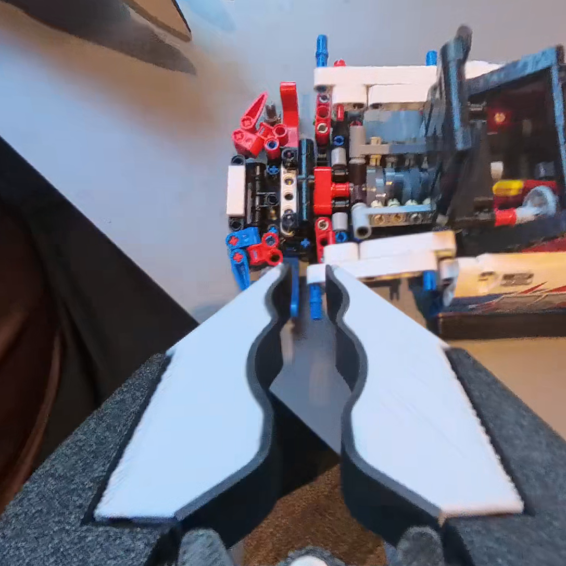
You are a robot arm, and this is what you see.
**Camera distance of point x=520, y=406? Report lengths in centimeters. Round it. Number only.**
8

**Which is further into the scene, point x=490, y=3 or point x=456, y=227?**
point x=490, y=3

**How much distance separates the camera from point x=324, y=176? Report lengths in centimeters. Round it. Number only.**
20

**depth from camera for point x=300, y=290
Report lengths in centimeters. Round it. Number only.**
21

**Find the real distance, not the image one, between point x=324, y=176 and point x=84, y=208. Report lengths in centimeters. Round it. Number only.**
13

